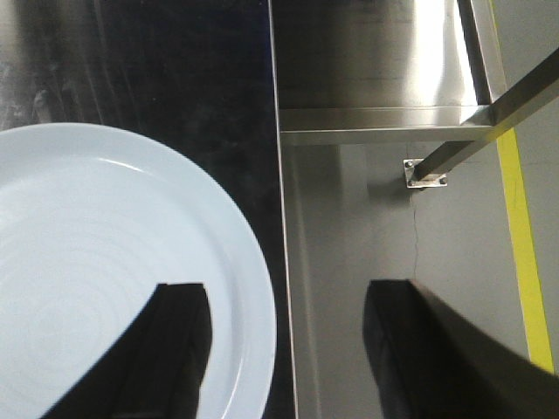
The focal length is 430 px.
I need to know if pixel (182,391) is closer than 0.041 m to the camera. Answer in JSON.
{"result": false}
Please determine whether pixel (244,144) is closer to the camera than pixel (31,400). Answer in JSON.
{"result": false}
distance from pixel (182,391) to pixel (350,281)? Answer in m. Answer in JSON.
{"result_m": 1.015}
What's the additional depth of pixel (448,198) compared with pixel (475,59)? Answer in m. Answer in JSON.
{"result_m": 0.350}
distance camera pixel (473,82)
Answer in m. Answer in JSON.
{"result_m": 0.786}
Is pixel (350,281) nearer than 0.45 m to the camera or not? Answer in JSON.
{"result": false}
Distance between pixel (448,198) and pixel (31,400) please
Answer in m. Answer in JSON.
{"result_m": 1.118}
